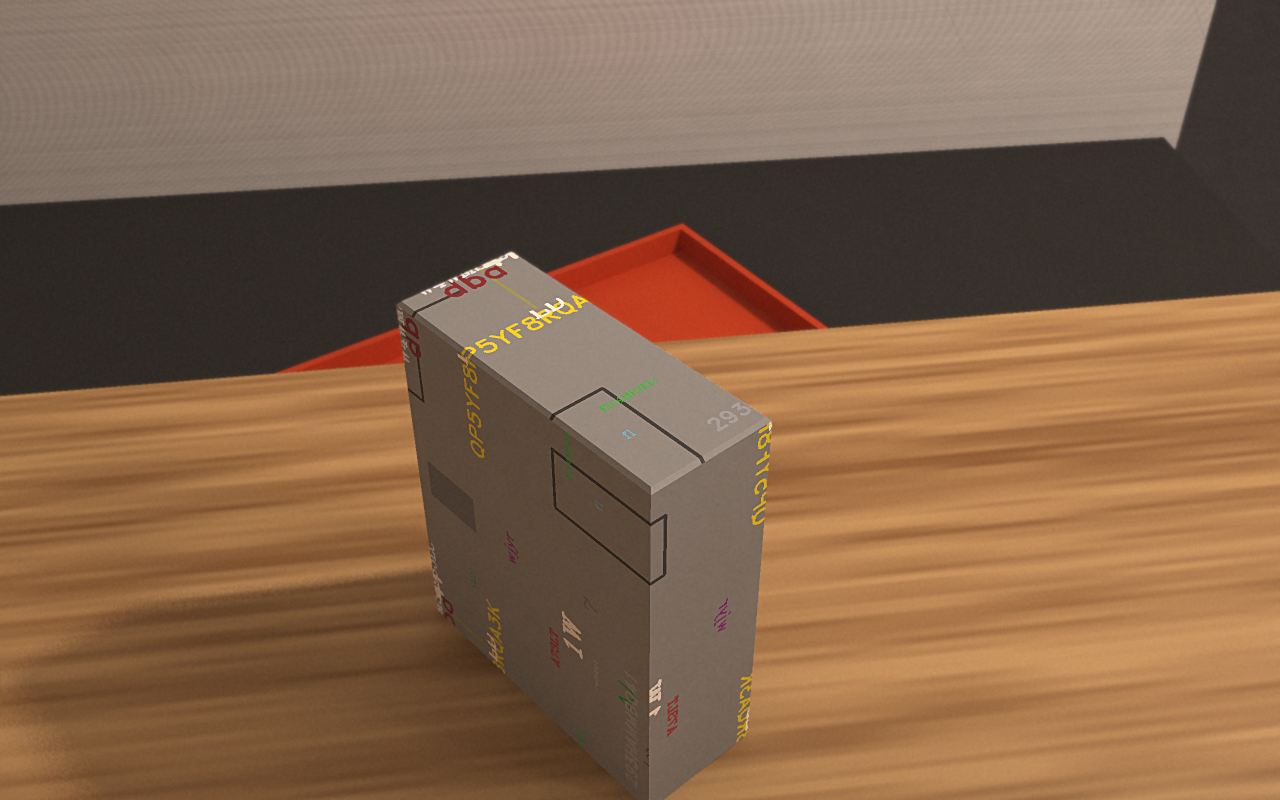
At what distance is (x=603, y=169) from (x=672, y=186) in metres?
0.056

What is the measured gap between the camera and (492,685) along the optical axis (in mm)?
297

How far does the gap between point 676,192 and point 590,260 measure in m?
0.135

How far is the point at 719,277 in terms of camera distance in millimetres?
860

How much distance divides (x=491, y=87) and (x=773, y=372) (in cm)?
60.0

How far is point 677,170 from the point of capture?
0.980 m

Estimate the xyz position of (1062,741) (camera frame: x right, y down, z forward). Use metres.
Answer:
(0.090, 0.073, 0.285)

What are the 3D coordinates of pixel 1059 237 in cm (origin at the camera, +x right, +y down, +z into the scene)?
(28.4, -11.0, 90.8)

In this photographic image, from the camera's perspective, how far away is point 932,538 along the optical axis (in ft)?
1.094

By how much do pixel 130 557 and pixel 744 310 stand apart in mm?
549

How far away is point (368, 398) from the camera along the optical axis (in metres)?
0.377

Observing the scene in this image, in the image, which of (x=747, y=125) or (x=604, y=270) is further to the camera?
(x=747, y=125)

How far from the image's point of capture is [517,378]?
240 millimetres

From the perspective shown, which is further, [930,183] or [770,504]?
[930,183]

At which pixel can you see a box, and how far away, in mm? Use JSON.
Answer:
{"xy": [589, 517], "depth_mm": 237}

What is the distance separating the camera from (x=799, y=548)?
331 mm

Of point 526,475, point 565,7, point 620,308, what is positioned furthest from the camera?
point 565,7

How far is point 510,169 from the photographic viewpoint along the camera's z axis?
972mm
